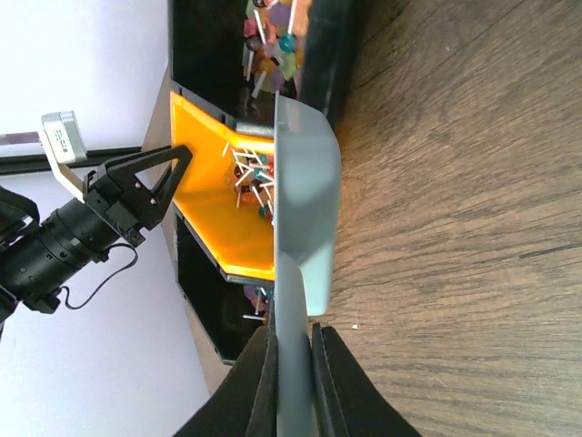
Between the spot at pixel [55, 262] and the spot at pixel [155, 299], the more distant from the lens is the spot at pixel [155, 299].
Between the spot at pixel [185, 407] and the spot at pixel [367, 175], the more distant from the lens is the spot at pixel [185, 407].
Between the spot at pixel [390, 368] and the spot at pixel [244, 237], the more distant from the lens is the spot at pixel [244, 237].
From the look of it, the spot at pixel [256, 62] is 0.314 m from the camera.
A straight line from the spot at pixel [155, 299] to the spot at pixel [256, 62] would be 0.632 m long.
